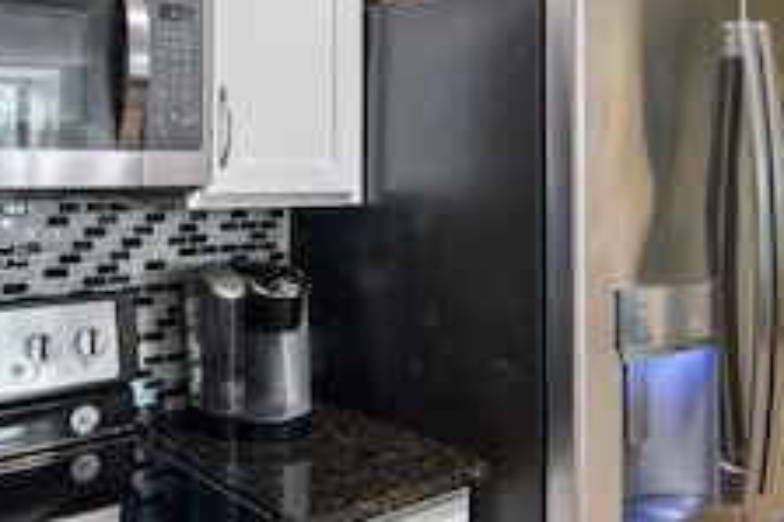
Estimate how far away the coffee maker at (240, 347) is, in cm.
165.1
